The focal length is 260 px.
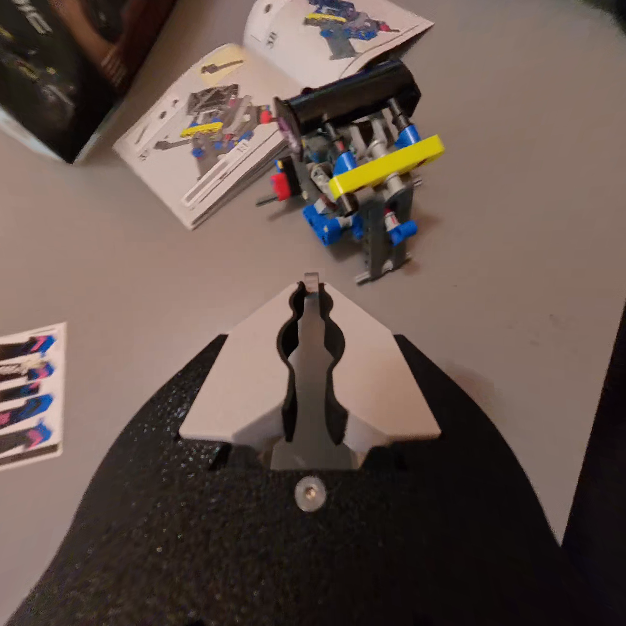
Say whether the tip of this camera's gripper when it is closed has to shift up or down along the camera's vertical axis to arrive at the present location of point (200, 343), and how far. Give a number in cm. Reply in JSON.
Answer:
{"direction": "down", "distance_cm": 3.3}

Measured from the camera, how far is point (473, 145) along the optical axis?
18.8 centimetres

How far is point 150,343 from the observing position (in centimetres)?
16.3

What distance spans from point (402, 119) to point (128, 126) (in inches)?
8.50

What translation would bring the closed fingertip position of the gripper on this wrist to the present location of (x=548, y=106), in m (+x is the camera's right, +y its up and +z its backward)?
(0.172, 0.136, -0.039)

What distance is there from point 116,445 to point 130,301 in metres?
0.13

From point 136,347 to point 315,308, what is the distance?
0.11 m

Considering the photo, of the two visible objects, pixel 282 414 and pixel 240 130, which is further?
pixel 240 130

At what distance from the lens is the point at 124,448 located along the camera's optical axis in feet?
0.20

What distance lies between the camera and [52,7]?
16.1cm

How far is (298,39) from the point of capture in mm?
198

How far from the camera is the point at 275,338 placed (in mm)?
94

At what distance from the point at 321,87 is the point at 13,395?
9.50 inches

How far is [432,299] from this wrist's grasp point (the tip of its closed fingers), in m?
0.07

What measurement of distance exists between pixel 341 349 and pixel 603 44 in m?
0.33

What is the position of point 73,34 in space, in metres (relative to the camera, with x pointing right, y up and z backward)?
(-0.158, 0.184, -0.174)

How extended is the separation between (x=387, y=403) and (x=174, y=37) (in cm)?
34.4

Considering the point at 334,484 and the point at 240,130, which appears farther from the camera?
the point at 240,130

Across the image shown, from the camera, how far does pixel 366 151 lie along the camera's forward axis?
0.394 ft

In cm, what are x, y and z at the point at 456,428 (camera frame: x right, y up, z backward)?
(3.6, -2.9, -6.6)

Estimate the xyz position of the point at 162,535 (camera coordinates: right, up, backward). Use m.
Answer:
(-0.026, -0.038, -0.045)

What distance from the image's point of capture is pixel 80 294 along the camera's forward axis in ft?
0.57

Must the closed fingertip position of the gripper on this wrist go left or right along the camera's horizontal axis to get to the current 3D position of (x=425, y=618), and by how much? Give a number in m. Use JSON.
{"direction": "right", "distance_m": 0.016}

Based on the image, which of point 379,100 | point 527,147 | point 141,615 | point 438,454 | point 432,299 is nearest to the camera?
point 141,615

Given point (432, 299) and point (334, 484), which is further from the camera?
point (432, 299)

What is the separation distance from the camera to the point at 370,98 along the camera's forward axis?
11.6cm

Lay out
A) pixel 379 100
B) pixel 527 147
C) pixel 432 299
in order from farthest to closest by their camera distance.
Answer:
pixel 527 147 → pixel 432 299 → pixel 379 100
